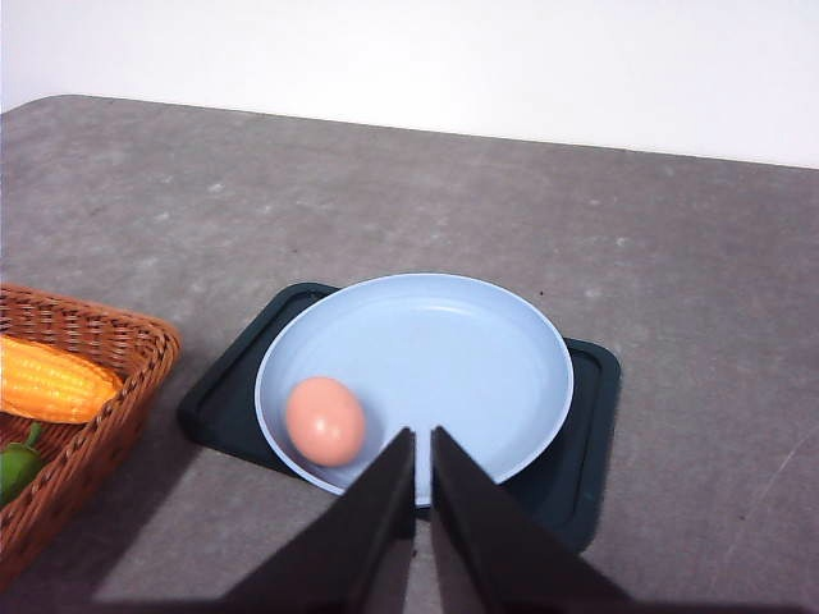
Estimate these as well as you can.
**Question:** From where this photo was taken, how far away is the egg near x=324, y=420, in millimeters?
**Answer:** The camera is 323 mm from the egg near x=324, y=420.

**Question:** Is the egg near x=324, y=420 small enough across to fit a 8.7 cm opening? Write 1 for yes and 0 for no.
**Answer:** 1

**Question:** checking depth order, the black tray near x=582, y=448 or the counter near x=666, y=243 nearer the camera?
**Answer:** The black tray is closer to the camera.

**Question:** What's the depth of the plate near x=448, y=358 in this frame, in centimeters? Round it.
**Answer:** I'd say 40 cm.

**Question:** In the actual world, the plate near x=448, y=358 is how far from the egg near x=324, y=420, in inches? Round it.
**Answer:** Around 4 in.

